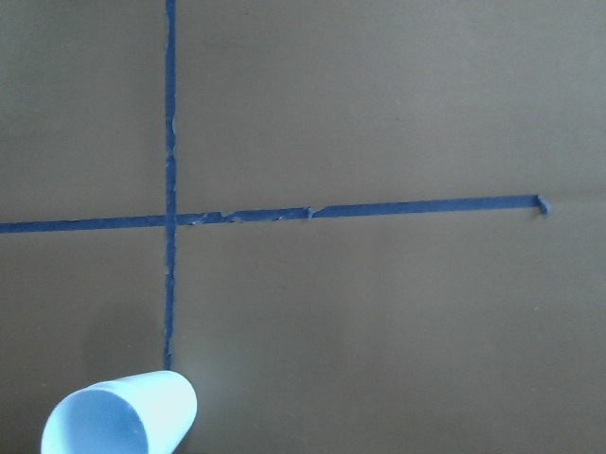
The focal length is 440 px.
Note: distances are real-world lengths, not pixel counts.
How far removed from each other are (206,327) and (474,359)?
8.66 inches

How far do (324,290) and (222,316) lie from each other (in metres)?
0.091

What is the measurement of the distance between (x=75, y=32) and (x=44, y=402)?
1.145 ft

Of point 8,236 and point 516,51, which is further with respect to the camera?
point 8,236

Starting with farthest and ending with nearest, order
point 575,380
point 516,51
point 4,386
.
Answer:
point 4,386, point 516,51, point 575,380

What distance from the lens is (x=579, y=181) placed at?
1.119 feet

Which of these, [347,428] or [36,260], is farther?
[36,260]

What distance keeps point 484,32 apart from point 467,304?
0.736 feet

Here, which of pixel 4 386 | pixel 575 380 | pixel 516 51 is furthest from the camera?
pixel 4 386

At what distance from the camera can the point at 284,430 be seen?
0.358m

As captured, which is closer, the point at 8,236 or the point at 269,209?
the point at 269,209

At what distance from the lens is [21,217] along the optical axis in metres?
0.414

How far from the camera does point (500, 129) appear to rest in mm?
354

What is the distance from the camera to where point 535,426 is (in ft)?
1.081

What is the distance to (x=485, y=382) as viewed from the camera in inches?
13.31

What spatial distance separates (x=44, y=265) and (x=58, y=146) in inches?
4.46

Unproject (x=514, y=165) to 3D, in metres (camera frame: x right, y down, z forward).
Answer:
(0.168, -0.048, 0.350)

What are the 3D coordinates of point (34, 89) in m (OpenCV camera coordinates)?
(-0.263, -0.133, 0.425)

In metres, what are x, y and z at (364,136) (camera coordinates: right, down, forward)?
(0.051, -0.075, 0.370)

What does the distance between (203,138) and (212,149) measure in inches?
0.56

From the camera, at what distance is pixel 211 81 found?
1.302ft

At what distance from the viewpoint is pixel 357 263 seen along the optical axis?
1.187 ft

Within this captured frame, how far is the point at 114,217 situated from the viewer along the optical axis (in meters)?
0.399
